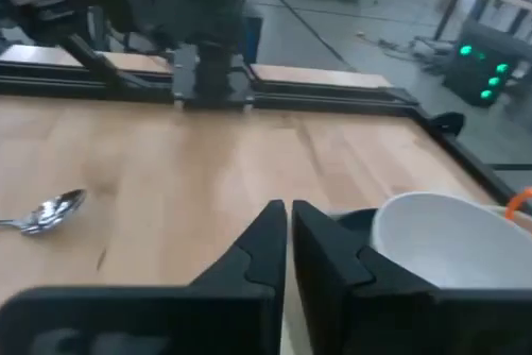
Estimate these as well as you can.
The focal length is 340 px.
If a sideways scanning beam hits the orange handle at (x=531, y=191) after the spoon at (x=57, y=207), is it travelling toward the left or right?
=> right
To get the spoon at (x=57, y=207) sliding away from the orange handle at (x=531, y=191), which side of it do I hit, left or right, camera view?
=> right
